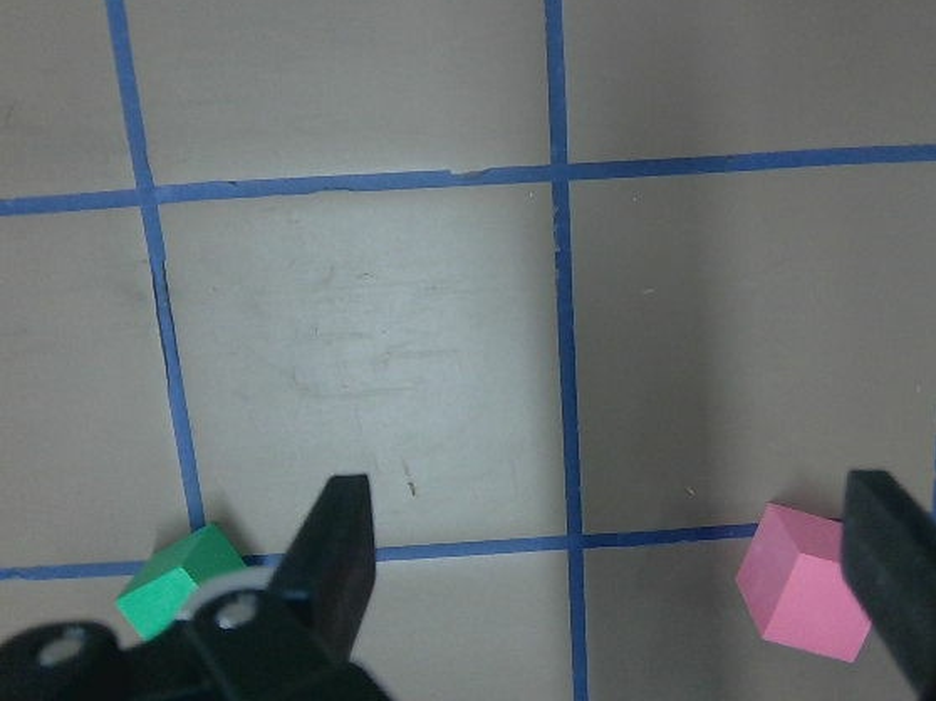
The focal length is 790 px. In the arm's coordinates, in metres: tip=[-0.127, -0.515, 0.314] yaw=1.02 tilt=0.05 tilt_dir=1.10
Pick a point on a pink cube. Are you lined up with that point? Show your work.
Pink cube: pixel (799, 599)
Spot straight below the gripper: (554, 255)
Offset right in the picture ~ 0.138 m
Offset up in the picture ~ -0.197 m
Picture right, in the arm's axes = (cos(yaw), sin(yaw)) = (cos(1.02), sin(1.02)) = (0.523, 0.852)
Picture up, in the arm's axes = (-sin(yaw), cos(yaw)) = (-0.852, 0.523)
Move = offset right * picture right + offset up * picture up = 0.138 * (0.523, 0.852) + (-0.197) * (-0.852, 0.523) = (0.240, 0.015) m
Target = tip + move = (-0.127, -0.515) + (0.240, 0.015) = (0.113, -0.500) m
Distance to move = sqrt(0.240**2 + 0.015**2) = 0.240 m
Lined up (within 0.02 m)? 0.240 >= 0.02, so no
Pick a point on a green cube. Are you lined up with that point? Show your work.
Green cube: pixel (151, 601)
Spot straight below the gripper: (554, 255)
Offset right in the picture ~ -0.239 m
Offset up in the picture ~ -0.192 m
Picture right, in the arm's axes = (cos(yaw), sin(yaw)) = (cos(1.02), sin(1.02)) = (0.523, 0.852)
Picture up, in the arm's axes = (-sin(yaw), cos(yaw)) = (-0.852, 0.523)
Move = offset right * picture right + offset up * picture up = -0.239 * (0.523, 0.852) + (-0.192) * (-0.852, 0.523) = (0.039, -0.304) m
Target = tip + move = (-0.127, -0.515) + (0.039, -0.304) = (-0.088, -0.819) m
Distance to move = sqrt(0.039**2 + (-0.304)**2) = 0.306 m
Lined up (within 0.02 m)? 0.306 >= 0.02, so no
